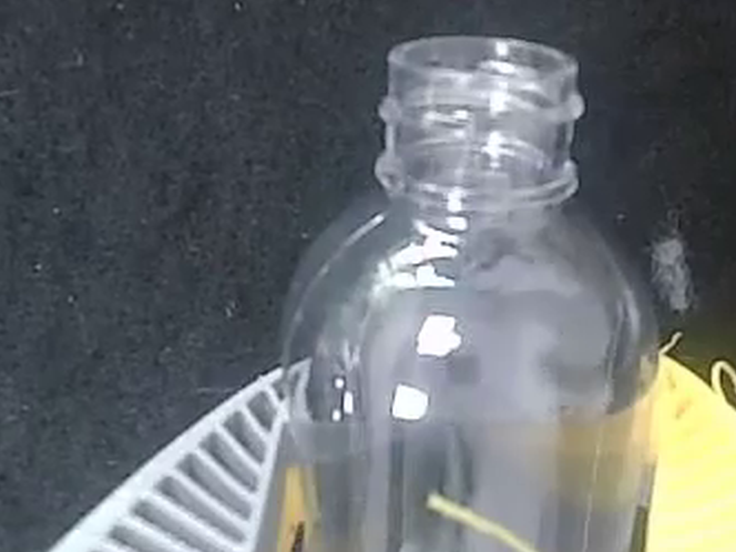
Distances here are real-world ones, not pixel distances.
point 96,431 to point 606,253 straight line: 9.5 cm.
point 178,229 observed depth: 17.8 cm.
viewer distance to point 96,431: 18.3 cm.
